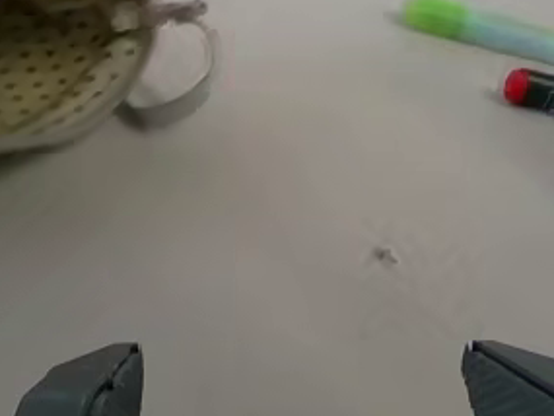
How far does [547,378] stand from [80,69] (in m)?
0.24

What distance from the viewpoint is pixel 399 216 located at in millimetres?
298

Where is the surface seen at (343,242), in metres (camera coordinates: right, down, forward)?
(0.023, 0.013, 0.275)

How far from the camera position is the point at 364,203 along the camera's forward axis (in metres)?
0.30

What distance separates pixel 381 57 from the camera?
430mm

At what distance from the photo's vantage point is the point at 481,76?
17.38 inches

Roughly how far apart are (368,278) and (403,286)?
0.01 metres

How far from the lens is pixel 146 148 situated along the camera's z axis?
30.0cm

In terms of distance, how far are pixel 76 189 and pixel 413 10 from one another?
0.923ft

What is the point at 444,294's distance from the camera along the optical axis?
262 mm

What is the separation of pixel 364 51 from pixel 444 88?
49 mm

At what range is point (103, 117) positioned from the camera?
29.5cm

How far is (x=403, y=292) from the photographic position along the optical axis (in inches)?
10.17

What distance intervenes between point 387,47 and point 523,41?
0.314ft

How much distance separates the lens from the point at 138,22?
0.990 feet

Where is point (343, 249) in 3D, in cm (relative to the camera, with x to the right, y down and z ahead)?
(2.3, 1.5, 27.2)

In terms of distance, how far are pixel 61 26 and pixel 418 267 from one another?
0.16 m

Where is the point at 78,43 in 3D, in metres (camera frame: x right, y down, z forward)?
(-0.076, -0.062, 0.298)
